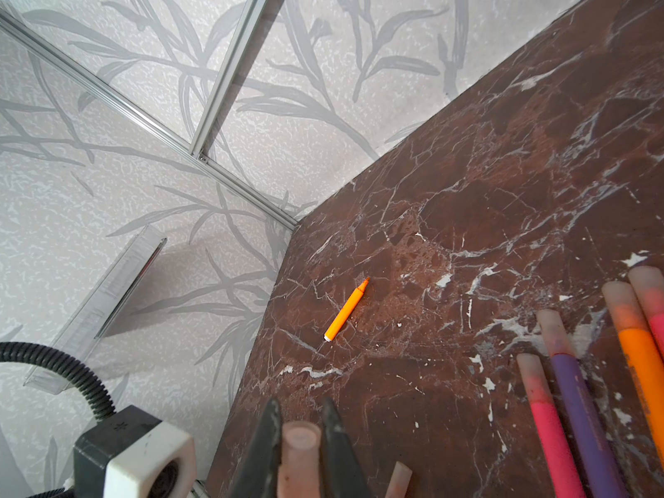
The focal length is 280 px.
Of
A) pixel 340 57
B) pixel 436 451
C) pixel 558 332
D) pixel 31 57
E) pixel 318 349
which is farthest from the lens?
pixel 31 57

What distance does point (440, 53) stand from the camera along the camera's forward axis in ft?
1.807

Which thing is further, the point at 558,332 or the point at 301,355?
the point at 301,355

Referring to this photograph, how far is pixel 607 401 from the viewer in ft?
0.716

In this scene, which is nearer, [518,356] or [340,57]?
[518,356]

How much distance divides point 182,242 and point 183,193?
149 millimetres

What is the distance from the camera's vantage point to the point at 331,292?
1.834 feet

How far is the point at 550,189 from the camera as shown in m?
0.329

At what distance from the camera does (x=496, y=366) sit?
0.279 m

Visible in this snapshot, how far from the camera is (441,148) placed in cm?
51.8

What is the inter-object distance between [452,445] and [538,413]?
0.265ft

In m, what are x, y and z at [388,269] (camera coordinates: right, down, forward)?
(0.085, 0.032, 0.464)

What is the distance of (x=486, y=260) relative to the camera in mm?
342

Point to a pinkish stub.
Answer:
(397, 478)

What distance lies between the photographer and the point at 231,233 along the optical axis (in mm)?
861

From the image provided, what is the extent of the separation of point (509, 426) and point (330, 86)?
626 mm

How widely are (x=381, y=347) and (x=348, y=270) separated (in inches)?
7.23

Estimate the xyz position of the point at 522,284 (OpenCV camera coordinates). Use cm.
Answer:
(18.2, 3.3, 30.0)
